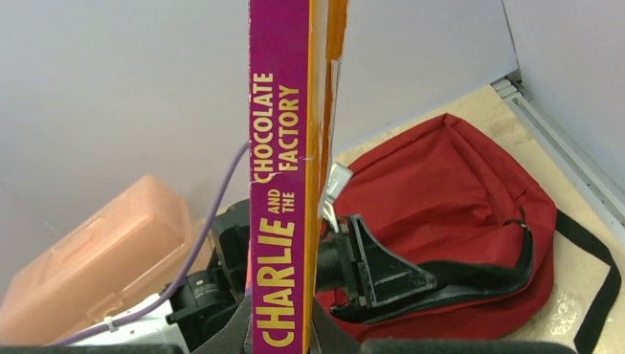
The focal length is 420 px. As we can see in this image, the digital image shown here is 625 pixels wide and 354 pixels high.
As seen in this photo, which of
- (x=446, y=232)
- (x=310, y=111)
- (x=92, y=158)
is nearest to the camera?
(x=310, y=111)

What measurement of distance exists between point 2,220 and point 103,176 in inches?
10.76

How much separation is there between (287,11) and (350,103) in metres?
0.86

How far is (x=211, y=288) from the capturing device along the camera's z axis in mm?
431

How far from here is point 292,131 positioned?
76mm

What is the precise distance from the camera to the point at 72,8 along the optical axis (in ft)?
2.54

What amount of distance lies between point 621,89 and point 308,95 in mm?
565

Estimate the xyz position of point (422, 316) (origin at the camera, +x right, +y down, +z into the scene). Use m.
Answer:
(0.129, 0.165, 0.489)

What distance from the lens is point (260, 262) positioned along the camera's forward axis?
0.265 feet

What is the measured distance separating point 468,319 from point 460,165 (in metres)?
0.27

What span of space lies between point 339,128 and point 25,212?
84.6cm

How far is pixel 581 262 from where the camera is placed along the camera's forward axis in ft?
1.73

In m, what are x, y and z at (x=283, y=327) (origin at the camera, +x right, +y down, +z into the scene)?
(-0.006, 0.031, 0.083)

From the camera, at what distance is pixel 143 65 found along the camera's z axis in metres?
0.85

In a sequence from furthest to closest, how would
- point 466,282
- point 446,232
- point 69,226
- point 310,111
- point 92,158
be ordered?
point 69,226 > point 92,158 > point 446,232 > point 466,282 > point 310,111

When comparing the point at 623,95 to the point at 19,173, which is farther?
the point at 19,173

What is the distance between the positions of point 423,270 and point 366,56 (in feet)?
1.72

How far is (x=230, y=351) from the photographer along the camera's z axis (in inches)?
3.35

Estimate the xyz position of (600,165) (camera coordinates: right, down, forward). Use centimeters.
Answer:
(43.1, -1.6, 64.4)

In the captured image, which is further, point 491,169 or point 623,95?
point 491,169

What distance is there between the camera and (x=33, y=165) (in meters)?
0.98

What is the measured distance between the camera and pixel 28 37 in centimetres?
80.4

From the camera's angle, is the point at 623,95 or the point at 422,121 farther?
the point at 422,121
